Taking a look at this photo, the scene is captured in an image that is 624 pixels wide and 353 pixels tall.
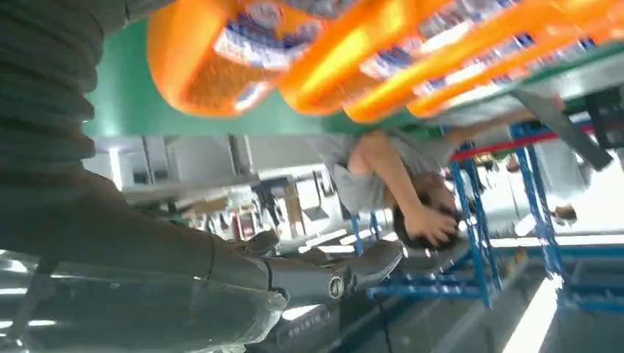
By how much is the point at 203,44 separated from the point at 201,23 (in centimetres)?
1.3

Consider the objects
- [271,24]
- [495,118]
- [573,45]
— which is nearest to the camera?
[271,24]

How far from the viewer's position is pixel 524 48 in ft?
0.830

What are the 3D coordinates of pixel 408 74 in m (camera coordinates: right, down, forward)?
(0.088, -0.095, 0.289)

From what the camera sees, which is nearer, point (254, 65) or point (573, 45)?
point (254, 65)

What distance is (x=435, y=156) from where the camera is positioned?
1114 mm

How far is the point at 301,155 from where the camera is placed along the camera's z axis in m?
1.546

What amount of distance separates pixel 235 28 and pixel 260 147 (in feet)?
4.298

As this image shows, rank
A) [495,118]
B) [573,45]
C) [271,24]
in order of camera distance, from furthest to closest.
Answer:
1. [495,118]
2. [573,45]
3. [271,24]

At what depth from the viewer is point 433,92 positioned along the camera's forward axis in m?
0.311

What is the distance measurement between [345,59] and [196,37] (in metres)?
0.102

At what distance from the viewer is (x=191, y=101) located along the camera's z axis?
0.210 m

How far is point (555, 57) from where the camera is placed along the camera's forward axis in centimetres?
29.6

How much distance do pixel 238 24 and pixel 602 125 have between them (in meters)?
1.817

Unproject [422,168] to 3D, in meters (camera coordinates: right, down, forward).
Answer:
(0.379, -0.034, 1.096)

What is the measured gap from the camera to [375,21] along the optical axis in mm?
189

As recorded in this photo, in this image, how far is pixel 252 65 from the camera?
18.3 centimetres

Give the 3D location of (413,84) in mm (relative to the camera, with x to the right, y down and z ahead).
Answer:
(95, -88, 298)

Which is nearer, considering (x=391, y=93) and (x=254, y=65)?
(x=254, y=65)

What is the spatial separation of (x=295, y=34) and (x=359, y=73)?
0.083 meters

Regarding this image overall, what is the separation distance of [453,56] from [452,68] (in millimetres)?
12

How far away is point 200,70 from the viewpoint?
0.177 m

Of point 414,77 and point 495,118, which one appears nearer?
point 414,77
